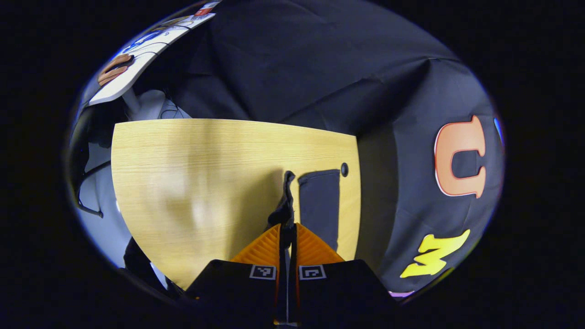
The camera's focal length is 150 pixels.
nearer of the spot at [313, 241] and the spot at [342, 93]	the spot at [313, 241]
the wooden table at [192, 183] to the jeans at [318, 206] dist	33cm
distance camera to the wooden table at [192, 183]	21cm
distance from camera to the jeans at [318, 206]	40cm
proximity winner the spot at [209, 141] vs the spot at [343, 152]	the spot at [209, 141]
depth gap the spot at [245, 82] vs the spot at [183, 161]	37cm
